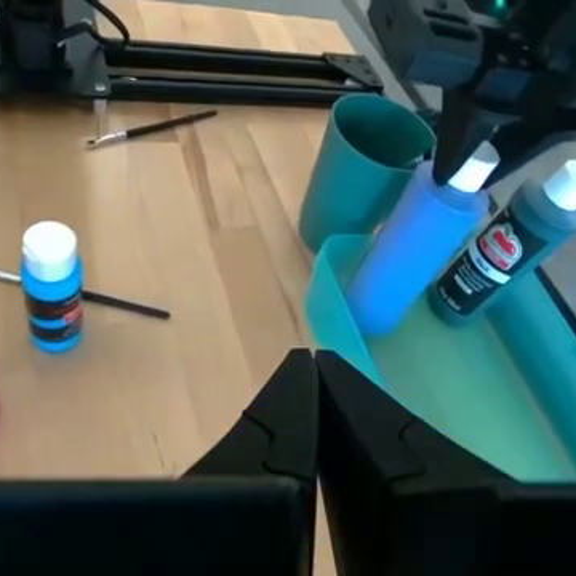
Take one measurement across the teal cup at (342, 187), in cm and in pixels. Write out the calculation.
Actual span: about 13.6 cm
Opposite edges: (305, 245), (397, 104)
Span in pixels = sqrt((397 - 305)^2 + (245 - 104)^2) = 168 px
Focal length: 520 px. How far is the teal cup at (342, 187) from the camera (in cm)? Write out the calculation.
Depth = focal length * actual span / span in pixels = 520 * 13.6 / 168 = 42.1 cm
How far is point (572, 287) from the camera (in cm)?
184.6
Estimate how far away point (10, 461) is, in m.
0.300
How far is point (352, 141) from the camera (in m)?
0.418
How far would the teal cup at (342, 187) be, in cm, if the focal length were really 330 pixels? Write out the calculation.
Depth = focal length * actual span / span in pixels = 330 * 13.6 / 168 = 26.7 cm
